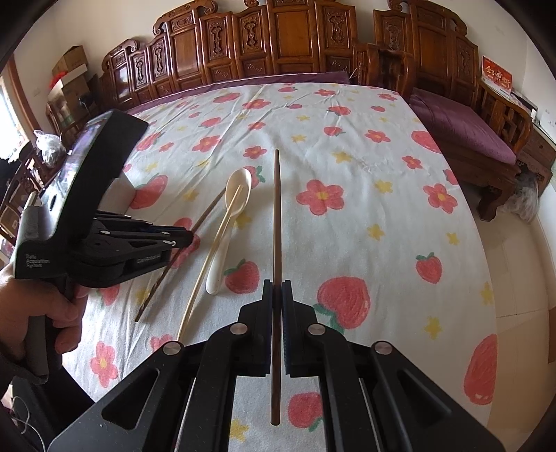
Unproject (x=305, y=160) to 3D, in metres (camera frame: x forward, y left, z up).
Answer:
(0.287, -0.040, 0.104)

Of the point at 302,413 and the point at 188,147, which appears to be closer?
the point at 302,413

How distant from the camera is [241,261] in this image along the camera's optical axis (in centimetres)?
21.0

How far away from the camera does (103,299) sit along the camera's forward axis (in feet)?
0.652

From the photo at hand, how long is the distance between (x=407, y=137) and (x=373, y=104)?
156mm

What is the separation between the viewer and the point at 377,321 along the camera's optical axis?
160 mm

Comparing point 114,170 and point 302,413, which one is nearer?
point 114,170

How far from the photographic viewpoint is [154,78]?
3.451ft

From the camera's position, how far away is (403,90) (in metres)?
0.499

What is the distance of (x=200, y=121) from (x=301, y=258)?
0.412 metres

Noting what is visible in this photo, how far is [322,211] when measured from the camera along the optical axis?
0.233 metres

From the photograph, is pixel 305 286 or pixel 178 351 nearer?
pixel 178 351

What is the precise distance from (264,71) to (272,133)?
1.002 m

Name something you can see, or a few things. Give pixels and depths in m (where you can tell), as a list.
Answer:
- carved wooden bench (278, 52): 0.871 m
- purple-cushioned seat (462, 128)

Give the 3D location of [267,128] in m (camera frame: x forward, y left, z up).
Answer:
(0.356, 0.017, 0.194)

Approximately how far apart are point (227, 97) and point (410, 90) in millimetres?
590

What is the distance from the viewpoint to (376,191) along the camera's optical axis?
0.788ft

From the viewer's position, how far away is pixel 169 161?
34.2 cm
